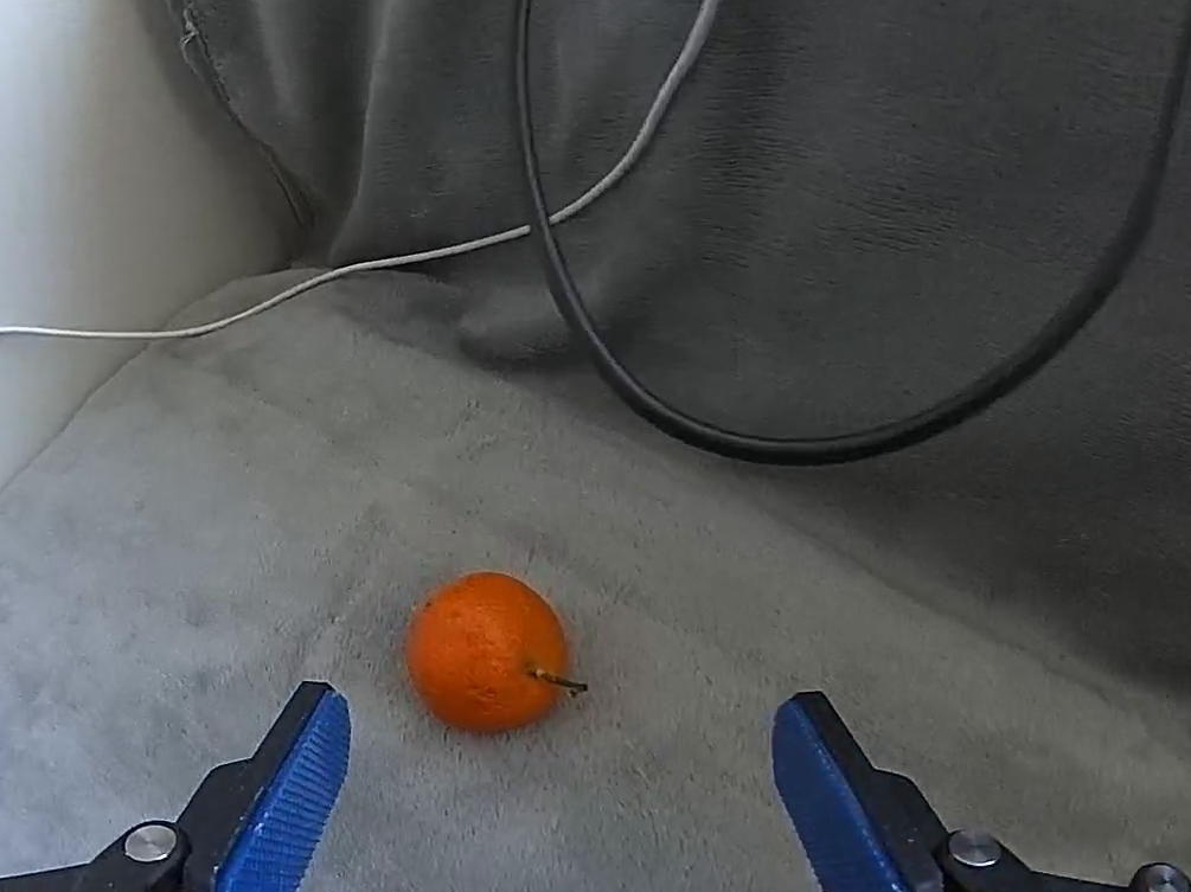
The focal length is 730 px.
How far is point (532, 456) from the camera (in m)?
0.209
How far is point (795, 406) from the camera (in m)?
0.196
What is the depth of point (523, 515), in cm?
19.9
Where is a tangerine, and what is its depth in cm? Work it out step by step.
Pixel: (487, 652)
Edge pixels: (416, 690), (558, 619)
Size in pixels = √((558 - 416)² + (690 - 619)²) = 159 px
True size ≈ 3.5 cm
Depth = focal length × true size / size in pixels = 730 × 3.5 / 159 = 16.1 cm
